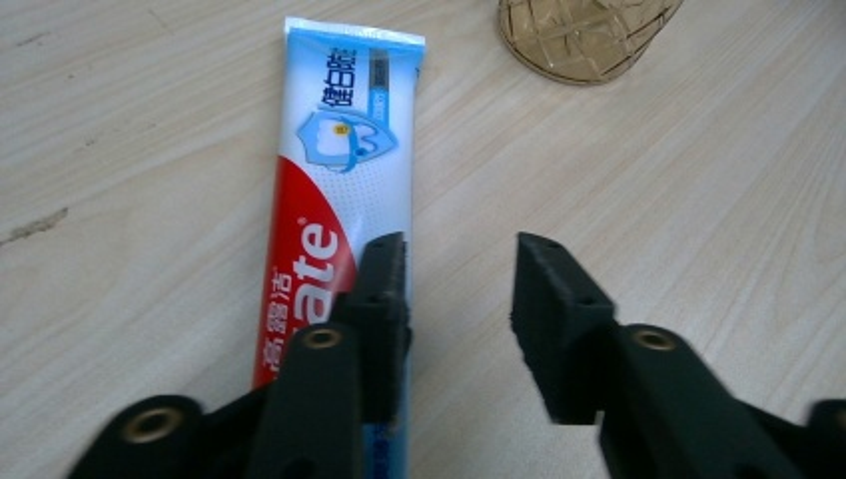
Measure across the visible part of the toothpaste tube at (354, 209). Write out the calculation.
Real size ≈ 4.2 cm
Edge pixels: (273, 202), (410, 214)
Size in pixels = sqrt((410 - 273)^2 + (214 - 202)^2) = 138 px
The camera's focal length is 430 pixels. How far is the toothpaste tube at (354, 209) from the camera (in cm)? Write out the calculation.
Distance from the camera = focal length * real size / size in pixels = 430 * 4.2 / 138 = 13.1 cm
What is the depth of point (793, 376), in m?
0.152
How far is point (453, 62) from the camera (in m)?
0.195
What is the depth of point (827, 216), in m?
0.186
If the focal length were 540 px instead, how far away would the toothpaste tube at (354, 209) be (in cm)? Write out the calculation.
Distance from the camera = focal length * real size / size in pixels = 540 * 4.2 / 138 = 16.4 cm
